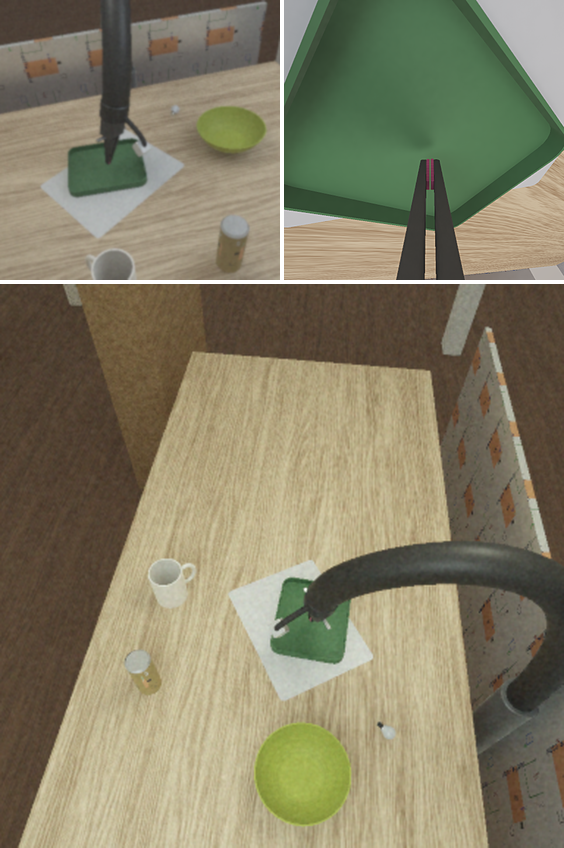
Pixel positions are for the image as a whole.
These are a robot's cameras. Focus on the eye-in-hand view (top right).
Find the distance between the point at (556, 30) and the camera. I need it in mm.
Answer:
Looking through the camera, the point at (556, 30) is about 108 mm away.
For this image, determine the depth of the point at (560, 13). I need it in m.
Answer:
The point at (560, 13) appears at a camera distance of 0.102 m.
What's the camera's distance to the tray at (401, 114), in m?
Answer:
From where the picture was taken, the tray at (401, 114) is about 0.120 m away.
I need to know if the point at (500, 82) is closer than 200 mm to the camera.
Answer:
yes
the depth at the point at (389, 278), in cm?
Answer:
The point at (389, 278) has a depth from the camera of 36.9 cm.
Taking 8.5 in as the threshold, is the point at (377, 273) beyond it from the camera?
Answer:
yes
